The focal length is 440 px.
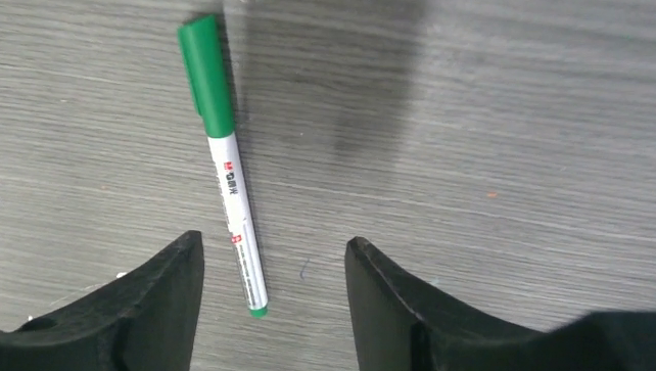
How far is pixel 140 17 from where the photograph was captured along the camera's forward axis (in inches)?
5.70

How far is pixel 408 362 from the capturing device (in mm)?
82

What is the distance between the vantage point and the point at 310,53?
0.497ft

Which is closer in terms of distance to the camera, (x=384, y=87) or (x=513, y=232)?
(x=384, y=87)

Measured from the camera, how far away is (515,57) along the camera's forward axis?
0.497ft

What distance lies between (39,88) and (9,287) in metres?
0.131

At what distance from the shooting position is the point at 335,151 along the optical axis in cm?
17.3

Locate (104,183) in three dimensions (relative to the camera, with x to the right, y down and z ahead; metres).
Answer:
(-0.097, -0.001, 0.184)

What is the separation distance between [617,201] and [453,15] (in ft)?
0.335

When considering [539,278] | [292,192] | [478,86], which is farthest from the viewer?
[539,278]

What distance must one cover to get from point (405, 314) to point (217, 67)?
102mm

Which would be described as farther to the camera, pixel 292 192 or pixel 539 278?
pixel 539 278

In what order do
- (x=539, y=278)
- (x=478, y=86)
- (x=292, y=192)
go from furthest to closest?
(x=539, y=278) > (x=292, y=192) > (x=478, y=86)

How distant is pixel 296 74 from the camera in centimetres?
15.5

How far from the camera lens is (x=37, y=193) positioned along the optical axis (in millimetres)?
187

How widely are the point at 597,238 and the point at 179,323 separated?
17.0cm

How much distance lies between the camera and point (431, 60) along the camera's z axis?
15.2 cm

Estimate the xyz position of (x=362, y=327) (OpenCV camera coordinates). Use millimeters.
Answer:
(9, 40, 124)

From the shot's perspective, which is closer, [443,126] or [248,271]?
[443,126]

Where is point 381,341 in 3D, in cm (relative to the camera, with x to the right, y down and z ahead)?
(1.2, 3.5, 10.1)

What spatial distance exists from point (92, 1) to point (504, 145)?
15.4 cm

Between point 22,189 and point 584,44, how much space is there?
228 mm

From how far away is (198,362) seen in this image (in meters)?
0.255
